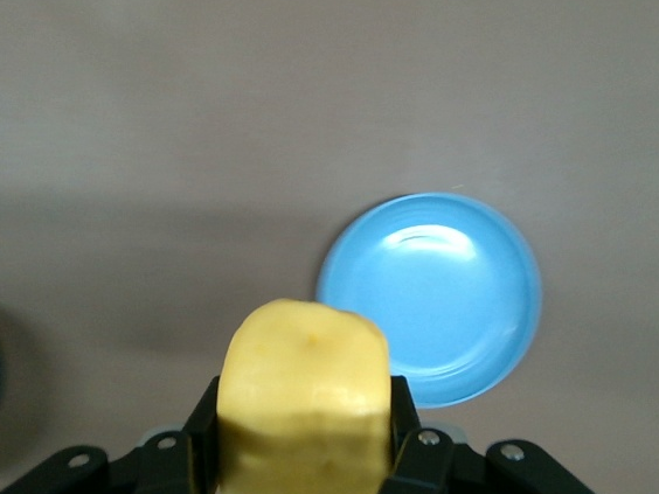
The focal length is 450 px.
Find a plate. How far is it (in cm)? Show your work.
Location: (452, 301)
Opposite edges: (367, 211), (514, 367)
Size in the image = √((514 − 367)² + (367 − 211)²) = 214 px
Actual size ≈ 19.6 cm
Distance = focal length × actual size / size in the image = 450 × 19.6 / 214 = 41.2 cm
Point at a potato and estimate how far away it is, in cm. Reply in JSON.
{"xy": [303, 398], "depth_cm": 12.6}
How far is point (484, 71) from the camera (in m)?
0.42
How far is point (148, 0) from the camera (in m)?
0.41
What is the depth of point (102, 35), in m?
0.41
